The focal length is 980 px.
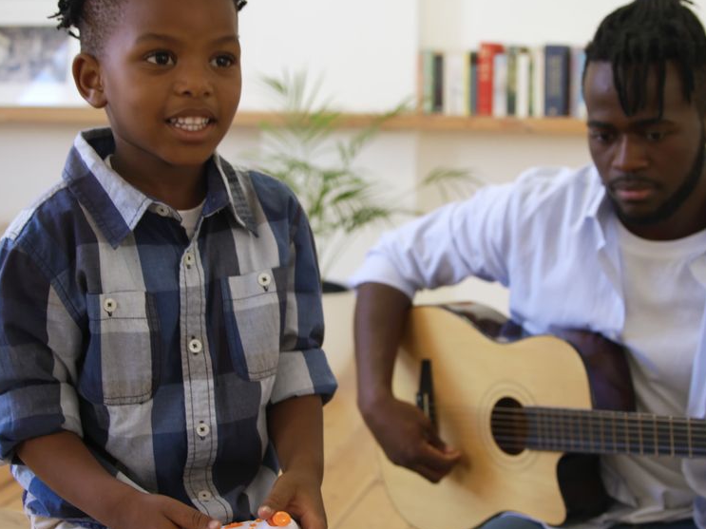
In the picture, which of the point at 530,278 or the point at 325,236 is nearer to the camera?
the point at 530,278

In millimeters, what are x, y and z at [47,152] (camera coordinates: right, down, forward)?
(-1305, -480, 4281)

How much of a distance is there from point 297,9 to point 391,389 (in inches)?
99.0

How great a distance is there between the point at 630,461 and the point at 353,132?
2554 millimetres

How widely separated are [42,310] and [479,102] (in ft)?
9.71

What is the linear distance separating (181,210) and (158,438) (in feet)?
0.84

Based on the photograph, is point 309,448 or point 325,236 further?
point 325,236

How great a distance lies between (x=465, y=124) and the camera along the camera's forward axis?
12.4ft

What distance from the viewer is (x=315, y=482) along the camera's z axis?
3.57ft

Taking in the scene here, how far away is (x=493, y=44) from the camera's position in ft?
12.5

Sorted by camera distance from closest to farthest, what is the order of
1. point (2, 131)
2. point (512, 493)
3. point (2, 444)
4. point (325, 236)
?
point (2, 444), point (512, 493), point (325, 236), point (2, 131)

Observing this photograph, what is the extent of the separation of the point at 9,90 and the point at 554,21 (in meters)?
2.27

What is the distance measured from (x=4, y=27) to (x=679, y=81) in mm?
3488

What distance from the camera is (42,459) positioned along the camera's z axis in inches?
40.5

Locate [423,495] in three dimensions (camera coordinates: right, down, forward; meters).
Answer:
(0.13, 0.42, 1.79)

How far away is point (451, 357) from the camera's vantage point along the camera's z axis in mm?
1802

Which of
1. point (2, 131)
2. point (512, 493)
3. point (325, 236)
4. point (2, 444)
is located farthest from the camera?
point (2, 131)

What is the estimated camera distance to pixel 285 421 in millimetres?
1160

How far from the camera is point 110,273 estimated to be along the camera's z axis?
3.48 ft

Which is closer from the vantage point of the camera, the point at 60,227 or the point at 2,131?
the point at 60,227

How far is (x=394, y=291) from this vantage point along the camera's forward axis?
1847 millimetres

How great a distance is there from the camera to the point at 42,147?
169 inches

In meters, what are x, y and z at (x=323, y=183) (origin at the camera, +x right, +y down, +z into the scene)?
(-0.10, -0.28, 3.38)
